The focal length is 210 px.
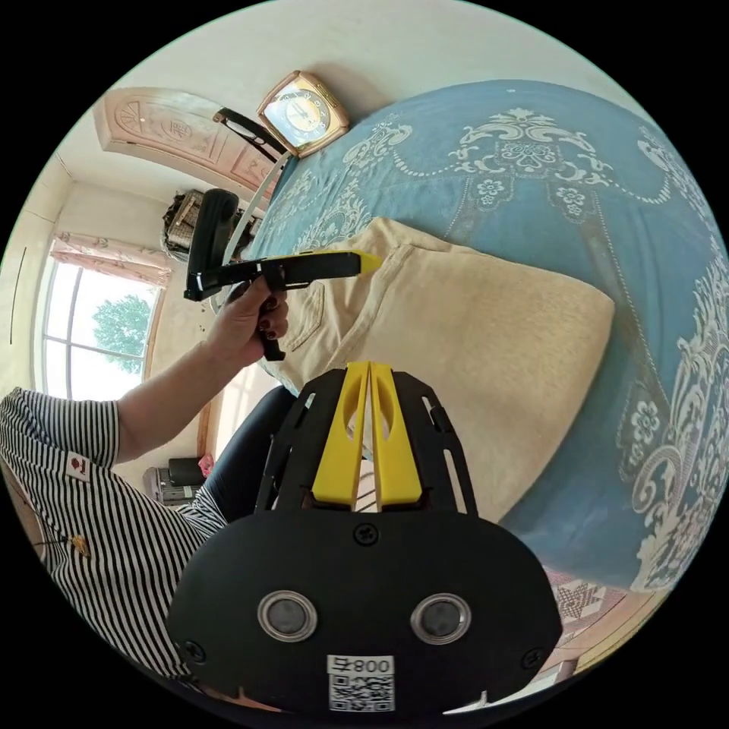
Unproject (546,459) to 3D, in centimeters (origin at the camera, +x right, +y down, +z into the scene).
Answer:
(13.8, 6.7, 12.0)

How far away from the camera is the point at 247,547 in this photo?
3.8 centimetres

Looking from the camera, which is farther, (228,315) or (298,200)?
(298,200)

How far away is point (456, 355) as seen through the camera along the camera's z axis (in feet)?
0.615

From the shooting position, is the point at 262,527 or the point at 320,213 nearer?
the point at 262,527

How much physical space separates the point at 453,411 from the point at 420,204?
11.83 inches

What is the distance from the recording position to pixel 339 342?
294 mm

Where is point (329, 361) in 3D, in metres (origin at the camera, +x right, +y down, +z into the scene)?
(-0.051, -0.015, 0.293)

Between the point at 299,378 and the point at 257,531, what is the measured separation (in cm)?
28.5

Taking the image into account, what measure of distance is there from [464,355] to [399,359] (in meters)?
0.073

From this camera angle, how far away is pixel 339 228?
14.65 inches

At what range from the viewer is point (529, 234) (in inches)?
6.37

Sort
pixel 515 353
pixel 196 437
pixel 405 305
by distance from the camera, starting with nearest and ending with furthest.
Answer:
pixel 515 353 < pixel 405 305 < pixel 196 437

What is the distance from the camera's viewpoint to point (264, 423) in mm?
384

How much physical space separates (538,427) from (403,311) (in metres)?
0.179

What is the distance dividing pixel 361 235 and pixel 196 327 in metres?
2.987

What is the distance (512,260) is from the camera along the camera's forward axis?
175 mm

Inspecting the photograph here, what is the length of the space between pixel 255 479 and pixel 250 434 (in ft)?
0.290

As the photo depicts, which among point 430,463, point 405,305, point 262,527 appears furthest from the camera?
point 405,305

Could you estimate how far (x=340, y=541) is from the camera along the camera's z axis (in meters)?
0.043

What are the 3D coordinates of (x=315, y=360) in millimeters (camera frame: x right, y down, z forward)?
(-76, -17, 313)

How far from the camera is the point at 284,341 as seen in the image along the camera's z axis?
0.365m
